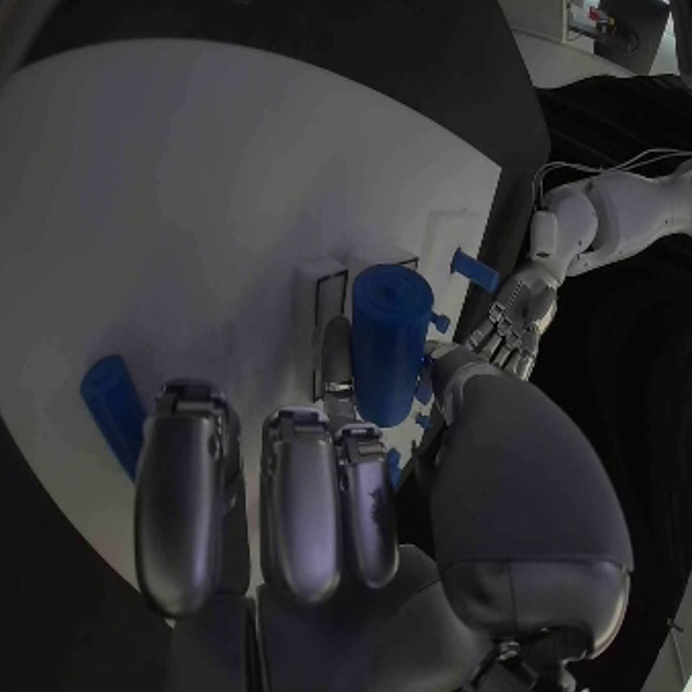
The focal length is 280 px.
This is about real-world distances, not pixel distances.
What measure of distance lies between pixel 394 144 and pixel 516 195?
37.5cm

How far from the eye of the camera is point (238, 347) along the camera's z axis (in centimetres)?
11.0

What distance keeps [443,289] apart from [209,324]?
0.21 metres

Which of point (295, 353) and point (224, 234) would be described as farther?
point (295, 353)

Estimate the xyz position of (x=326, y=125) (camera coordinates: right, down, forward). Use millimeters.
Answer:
(-10, -71, 100)

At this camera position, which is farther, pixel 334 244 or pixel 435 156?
pixel 435 156

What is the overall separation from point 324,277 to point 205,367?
55mm

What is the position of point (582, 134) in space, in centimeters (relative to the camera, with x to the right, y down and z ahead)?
(97.8, -80.3, 79.6)

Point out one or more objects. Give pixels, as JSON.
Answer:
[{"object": "blue cylinder", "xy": [387, 336]}]

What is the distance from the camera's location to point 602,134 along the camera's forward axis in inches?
29.06

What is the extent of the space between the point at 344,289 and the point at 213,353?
0.06m

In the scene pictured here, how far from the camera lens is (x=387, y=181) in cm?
14.0

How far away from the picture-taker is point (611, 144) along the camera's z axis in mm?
719

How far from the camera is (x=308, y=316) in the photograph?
0.12m

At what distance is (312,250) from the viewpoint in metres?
0.12

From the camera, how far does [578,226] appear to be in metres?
0.30

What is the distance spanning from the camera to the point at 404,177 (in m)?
0.15

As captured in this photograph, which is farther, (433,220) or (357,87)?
(433,220)
